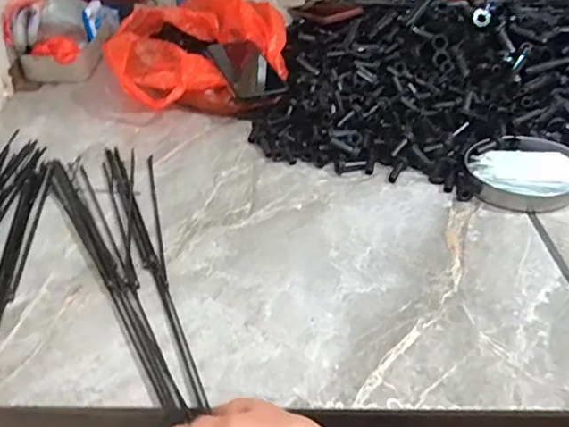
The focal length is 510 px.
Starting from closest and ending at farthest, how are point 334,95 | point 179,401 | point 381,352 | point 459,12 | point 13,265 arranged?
1. point 179,401
2. point 381,352
3. point 13,265
4. point 334,95
5. point 459,12

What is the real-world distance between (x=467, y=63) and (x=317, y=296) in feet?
1.401

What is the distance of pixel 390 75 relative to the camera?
727 mm

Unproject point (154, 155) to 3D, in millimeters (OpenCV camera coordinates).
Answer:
(-169, -74, 644)

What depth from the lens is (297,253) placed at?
1.721 ft

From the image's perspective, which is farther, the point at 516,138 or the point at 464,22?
the point at 464,22

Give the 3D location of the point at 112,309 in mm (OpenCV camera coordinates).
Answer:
(-160, 89, 465)

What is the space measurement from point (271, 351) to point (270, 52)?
1.558 ft

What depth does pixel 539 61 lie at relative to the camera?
2.351ft

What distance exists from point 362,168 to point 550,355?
282mm

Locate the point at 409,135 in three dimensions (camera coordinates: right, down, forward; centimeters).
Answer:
(15.3, -9.6, 63.6)

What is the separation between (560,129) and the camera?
655 millimetres

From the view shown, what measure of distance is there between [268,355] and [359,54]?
51.1cm

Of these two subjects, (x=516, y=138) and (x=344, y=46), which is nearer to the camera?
(x=516, y=138)

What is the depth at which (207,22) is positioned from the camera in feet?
2.673

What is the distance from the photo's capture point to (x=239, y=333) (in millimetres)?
455

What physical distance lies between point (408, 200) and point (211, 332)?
280 mm

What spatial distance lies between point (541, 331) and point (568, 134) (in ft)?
0.985

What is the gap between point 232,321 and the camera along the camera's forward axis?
18.27 inches

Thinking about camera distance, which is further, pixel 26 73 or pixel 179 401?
pixel 26 73

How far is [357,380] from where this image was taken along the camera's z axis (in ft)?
1.402

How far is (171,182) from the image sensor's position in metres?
0.609

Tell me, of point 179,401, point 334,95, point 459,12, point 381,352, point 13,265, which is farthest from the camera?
point 459,12
